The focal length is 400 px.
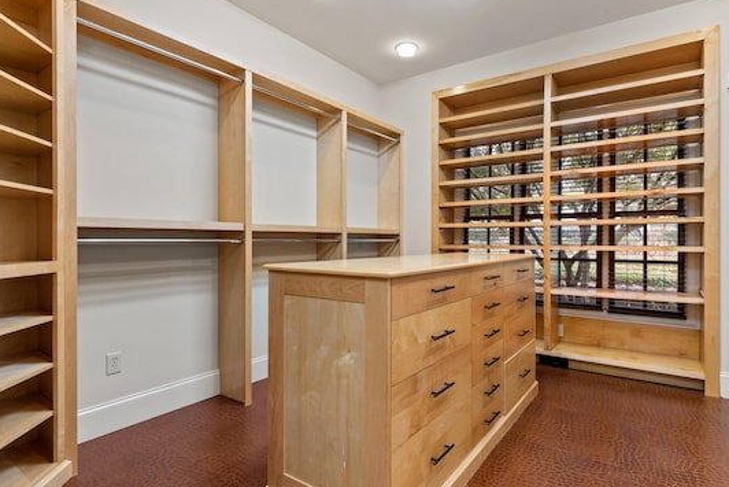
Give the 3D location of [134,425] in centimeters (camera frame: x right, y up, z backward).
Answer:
(-133, -107, -241)

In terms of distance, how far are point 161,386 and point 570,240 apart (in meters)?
3.42

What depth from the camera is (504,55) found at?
3.68 metres

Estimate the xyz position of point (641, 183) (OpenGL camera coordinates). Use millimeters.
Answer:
(2346, 508, -3229)

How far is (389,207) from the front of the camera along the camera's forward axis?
435 centimetres

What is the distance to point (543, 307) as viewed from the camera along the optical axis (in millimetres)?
3594

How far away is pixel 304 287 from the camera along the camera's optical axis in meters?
1.53

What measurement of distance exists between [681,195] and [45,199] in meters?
4.00

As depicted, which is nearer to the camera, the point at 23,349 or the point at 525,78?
the point at 23,349

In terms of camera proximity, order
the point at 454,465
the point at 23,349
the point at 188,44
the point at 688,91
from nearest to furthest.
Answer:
1. the point at 454,465
2. the point at 23,349
3. the point at 188,44
4. the point at 688,91

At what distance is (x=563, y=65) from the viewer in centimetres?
327

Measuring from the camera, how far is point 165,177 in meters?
2.64

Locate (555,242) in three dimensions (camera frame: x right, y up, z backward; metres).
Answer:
(1.77, 0.01, -3.57)

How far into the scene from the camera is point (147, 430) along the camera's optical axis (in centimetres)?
235

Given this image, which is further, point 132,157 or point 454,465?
point 132,157

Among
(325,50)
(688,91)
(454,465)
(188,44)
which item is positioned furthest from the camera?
(325,50)

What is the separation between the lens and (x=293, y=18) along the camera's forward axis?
3.23 meters

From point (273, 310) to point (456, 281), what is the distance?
0.78m

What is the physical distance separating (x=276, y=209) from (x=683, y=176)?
3.31 meters

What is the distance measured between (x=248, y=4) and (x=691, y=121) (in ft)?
11.5

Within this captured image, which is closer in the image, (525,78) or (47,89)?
(47,89)

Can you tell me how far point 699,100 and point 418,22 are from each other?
7.03ft

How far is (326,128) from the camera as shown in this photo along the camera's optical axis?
3633 mm
